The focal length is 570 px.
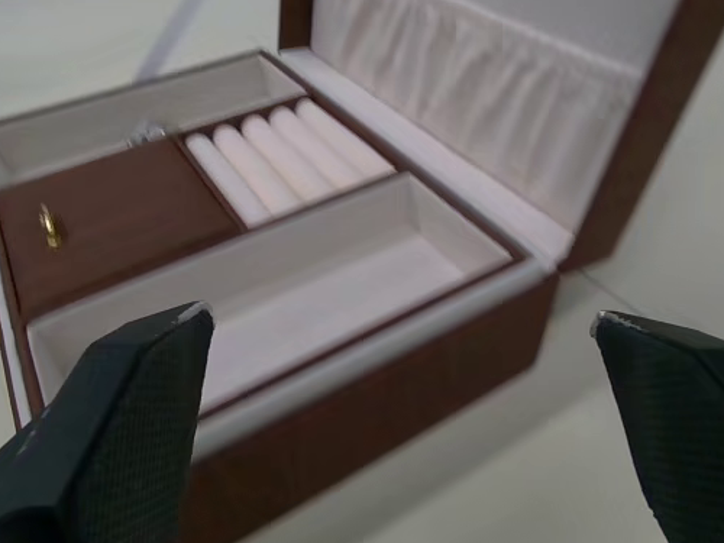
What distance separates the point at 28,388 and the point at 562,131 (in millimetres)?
192

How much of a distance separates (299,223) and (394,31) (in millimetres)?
111

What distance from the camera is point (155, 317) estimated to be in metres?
0.089

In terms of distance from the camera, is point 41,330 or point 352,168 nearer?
point 41,330

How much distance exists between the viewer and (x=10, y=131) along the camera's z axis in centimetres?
26.7

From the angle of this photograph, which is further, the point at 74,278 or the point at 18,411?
the point at 74,278

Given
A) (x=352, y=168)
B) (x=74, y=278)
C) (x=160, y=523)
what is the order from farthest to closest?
(x=352, y=168)
(x=74, y=278)
(x=160, y=523)

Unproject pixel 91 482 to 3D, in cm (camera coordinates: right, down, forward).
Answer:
(-2.8, 2.2, 5.8)

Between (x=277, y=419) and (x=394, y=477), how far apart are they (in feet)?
0.206

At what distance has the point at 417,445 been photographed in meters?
0.214

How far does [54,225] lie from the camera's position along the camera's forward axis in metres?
0.212

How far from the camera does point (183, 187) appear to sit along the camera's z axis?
0.771 feet

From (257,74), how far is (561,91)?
176mm

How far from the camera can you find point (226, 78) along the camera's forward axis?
305mm

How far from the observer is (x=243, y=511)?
0.582 ft

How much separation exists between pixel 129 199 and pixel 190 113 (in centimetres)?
9.5

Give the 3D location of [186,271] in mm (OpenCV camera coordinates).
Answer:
(-64, 0, 206)

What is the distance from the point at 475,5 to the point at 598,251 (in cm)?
10.6

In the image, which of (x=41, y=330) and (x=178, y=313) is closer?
(x=178, y=313)

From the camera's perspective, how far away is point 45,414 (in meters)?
0.063

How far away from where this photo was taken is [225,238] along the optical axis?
0.701 feet

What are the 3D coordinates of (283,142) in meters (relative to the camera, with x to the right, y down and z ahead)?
(-0.037, -0.060, 0.264)

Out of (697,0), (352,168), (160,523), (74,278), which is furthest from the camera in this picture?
(352,168)
